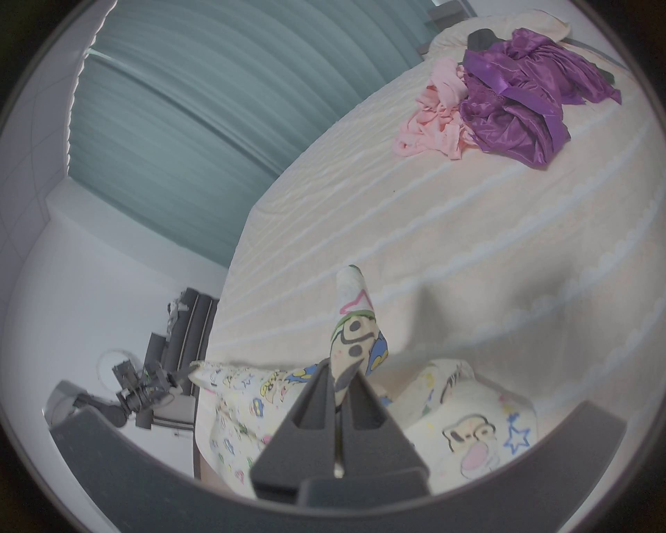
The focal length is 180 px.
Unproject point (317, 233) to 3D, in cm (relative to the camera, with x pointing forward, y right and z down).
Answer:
(39.2, -3.5, -7.4)

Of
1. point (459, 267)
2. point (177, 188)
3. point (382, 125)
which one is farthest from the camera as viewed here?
point (177, 188)

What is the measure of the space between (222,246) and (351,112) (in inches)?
79.72

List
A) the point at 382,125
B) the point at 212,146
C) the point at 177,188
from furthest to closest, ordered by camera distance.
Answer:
the point at 177,188, the point at 212,146, the point at 382,125

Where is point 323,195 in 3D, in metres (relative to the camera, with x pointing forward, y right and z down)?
(0.460, -0.024, -0.191)

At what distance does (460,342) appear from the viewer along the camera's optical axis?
5.29 inches

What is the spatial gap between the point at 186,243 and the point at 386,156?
2457 mm

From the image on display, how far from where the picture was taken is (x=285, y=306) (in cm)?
35.5

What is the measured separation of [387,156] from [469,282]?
313 millimetres

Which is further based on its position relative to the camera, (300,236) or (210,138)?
(210,138)

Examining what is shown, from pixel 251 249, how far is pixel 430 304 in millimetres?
731

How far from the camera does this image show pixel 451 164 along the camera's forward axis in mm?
218

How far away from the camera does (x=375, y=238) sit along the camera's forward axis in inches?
10.43

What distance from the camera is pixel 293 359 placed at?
26.9 centimetres

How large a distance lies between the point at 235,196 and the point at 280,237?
1.36 m

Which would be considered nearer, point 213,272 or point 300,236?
point 300,236

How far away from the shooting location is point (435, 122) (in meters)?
0.23

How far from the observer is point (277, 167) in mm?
1314

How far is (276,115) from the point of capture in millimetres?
989

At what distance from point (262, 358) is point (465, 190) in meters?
0.45

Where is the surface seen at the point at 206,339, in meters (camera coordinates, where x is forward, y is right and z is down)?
(1.653, -1.398, 0.796)

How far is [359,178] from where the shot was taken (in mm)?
376

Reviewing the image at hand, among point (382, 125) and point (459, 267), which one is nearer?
point (459, 267)
